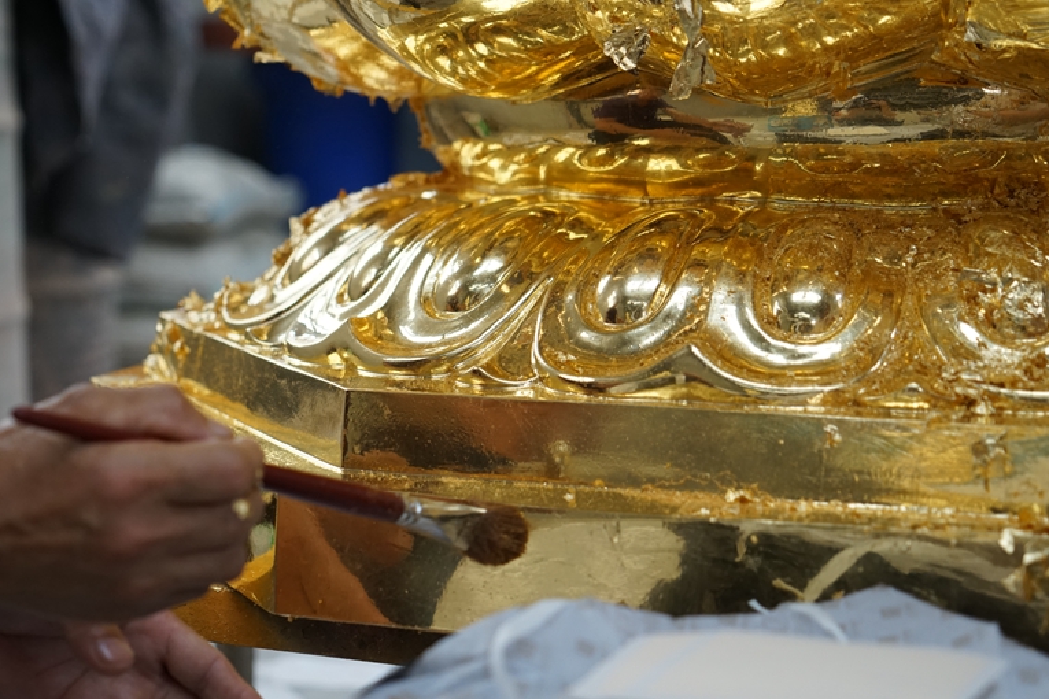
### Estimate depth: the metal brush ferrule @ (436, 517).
Depth: 77.2 centimeters.

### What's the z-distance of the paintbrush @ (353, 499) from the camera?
About 74.5 centimeters.

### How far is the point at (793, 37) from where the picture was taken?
Estimated at 79.9 centimeters.

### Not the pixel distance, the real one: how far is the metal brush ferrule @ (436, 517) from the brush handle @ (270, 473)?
It's about 7.0 centimeters.

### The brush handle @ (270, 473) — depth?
The depth is 73.1 centimeters.

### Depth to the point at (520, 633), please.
It's 70.9 centimeters away.

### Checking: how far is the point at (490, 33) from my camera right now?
It's 83.8 centimeters away.

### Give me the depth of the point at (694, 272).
82.3 centimeters from the camera.

